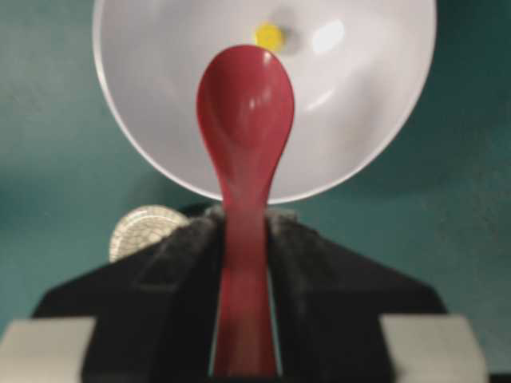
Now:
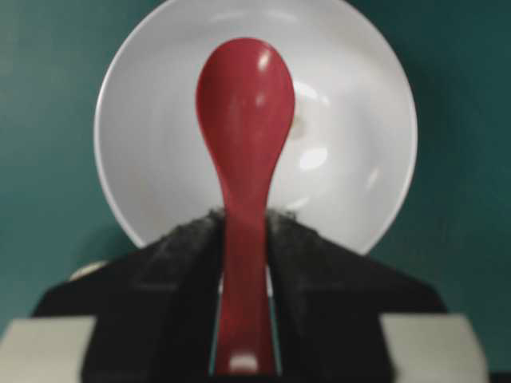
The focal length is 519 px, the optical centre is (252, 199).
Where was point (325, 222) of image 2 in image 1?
[371, 99]
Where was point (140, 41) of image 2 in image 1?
out of view
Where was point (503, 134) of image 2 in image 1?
out of view
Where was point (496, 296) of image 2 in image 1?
out of view
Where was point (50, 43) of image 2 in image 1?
out of view
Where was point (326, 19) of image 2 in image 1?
out of view
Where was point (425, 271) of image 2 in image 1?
[509, 141]
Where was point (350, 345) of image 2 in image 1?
on the gripper
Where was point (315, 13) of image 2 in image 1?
out of view
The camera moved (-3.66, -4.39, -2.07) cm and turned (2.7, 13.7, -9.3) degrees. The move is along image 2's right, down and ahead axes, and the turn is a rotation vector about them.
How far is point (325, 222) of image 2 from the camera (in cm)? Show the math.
In image 1: (371, 99)
Lens distortion: small
With the camera's turn undone = (371, 99) rotated by (-2.7, -13.7, 9.3) degrees = (257, 137)
Disparity in y = 137 - 222 = -85 px
Pixels from centre = 137 - 199 = -62 px
Depth = (focal length * move down - pixels from centre * move ahead) / disparity = (519 * (-4.39) - (-62) * (-2.07)) / (-85) = (-2278.41 - 128.34) / (-85) = -2406.75 / (-85) = 28.3 cm
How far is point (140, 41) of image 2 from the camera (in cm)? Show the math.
In image 1: out of view, so can't triangulate
Depth ≈ 24.7 cm
